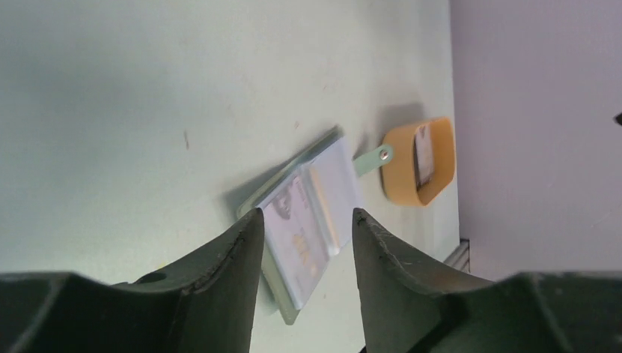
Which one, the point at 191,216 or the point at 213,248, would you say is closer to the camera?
the point at 213,248

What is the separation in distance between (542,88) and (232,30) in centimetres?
66.1

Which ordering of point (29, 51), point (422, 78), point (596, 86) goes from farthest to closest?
1. point (596, 86)
2. point (422, 78)
3. point (29, 51)

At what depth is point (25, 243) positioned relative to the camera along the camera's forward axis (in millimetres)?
135

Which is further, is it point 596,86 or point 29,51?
point 596,86

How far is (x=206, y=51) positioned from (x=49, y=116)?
97mm

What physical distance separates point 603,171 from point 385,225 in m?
0.491

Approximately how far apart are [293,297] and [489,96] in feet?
2.139

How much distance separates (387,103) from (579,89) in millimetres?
449

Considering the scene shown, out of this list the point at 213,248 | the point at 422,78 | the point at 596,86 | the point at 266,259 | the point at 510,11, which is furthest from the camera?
the point at 510,11

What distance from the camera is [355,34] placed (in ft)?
1.165

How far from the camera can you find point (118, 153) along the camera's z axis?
16.4 cm

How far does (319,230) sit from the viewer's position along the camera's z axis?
278mm

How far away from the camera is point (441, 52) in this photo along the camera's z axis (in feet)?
2.017

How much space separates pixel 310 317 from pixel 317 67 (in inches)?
9.00

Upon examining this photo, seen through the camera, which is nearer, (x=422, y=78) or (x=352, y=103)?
(x=352, y=103)

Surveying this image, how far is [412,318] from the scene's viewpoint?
0.194ft

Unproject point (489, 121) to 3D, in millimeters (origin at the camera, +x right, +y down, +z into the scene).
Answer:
(389, -121, 695)

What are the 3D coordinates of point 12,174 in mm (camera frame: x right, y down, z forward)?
(-124, -1, 132)

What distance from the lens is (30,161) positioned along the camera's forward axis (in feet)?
0.446

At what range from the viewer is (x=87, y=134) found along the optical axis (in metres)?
0.153

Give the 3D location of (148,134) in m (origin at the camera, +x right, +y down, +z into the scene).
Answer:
(-0.089, -0.023, 0.176)

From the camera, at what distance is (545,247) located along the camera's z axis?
0.667 meters
